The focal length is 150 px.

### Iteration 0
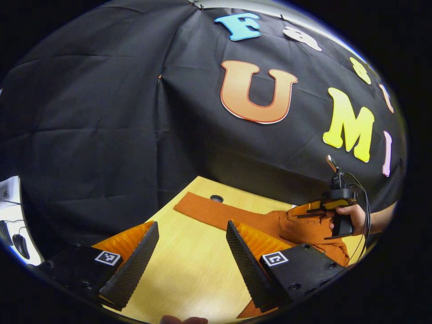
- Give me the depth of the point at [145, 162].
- 557 mm.

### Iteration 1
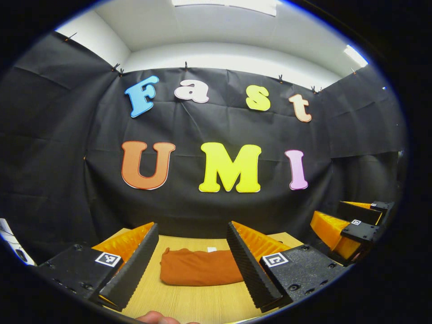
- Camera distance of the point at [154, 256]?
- 473 mm.
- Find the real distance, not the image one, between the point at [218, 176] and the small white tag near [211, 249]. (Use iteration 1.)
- 440 mm.
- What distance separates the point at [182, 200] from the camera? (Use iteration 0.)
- 449 mm.
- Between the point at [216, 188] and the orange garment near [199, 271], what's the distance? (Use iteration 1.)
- 470 mm.
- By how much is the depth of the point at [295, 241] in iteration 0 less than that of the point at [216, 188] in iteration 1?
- 394 mm.
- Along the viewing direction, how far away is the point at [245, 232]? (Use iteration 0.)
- 116 mm.
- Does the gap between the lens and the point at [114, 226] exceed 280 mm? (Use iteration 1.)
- Yes.
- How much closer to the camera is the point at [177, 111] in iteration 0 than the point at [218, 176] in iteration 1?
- 199 mm.
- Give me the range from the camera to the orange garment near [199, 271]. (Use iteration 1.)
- 397 mm.
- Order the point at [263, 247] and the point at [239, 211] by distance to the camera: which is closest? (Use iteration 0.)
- The point at [263, 247].
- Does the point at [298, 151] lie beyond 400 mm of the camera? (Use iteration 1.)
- Yes.
